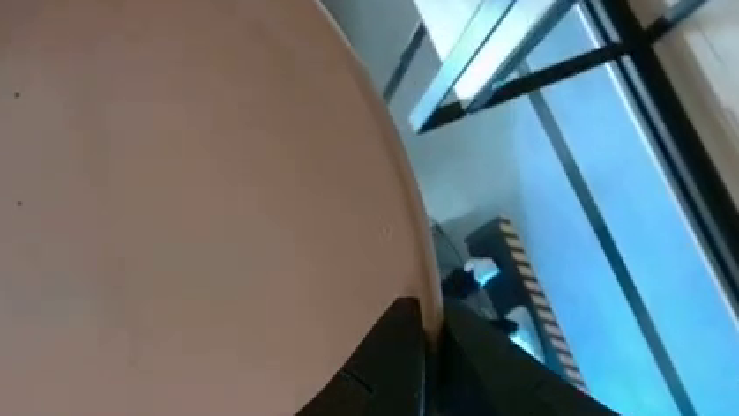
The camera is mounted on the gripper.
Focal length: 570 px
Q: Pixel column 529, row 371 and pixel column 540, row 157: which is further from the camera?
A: pixel column 540, row 157
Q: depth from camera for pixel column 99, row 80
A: roughly 13.4 cm
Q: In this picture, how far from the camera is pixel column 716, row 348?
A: roughly 153.6 cm
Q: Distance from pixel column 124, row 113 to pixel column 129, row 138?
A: roughly 0.6 cm
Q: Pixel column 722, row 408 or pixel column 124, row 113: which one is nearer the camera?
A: pixel column 124, row 113
